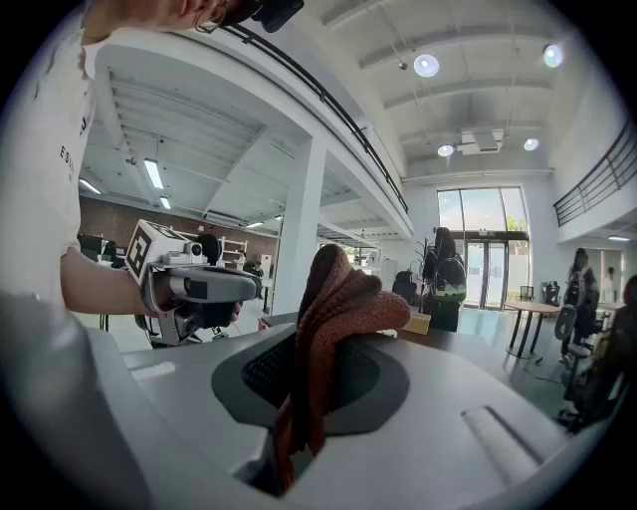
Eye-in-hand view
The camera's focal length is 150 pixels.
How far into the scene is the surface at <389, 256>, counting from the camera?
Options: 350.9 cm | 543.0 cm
543.0 cm
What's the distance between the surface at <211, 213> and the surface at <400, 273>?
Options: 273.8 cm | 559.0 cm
559.0 cm
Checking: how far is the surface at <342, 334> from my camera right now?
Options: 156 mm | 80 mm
80 mm
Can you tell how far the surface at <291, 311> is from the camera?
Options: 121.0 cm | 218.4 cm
121.0 cm
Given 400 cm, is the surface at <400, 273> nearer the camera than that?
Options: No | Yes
Yes
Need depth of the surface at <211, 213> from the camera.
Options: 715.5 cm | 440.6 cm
440.6 cm
